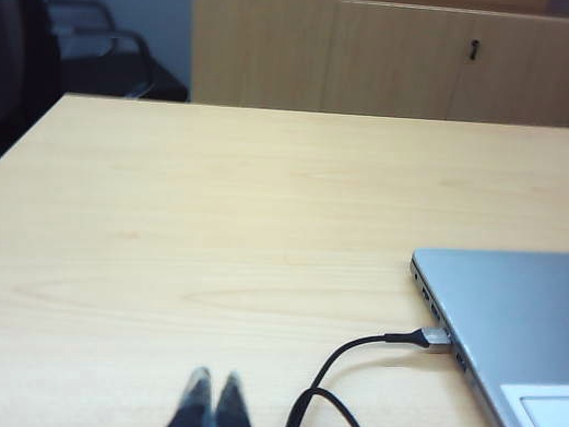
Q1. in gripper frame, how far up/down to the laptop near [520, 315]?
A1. 14.6 cm down

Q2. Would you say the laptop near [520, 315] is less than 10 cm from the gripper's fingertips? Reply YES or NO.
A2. NO

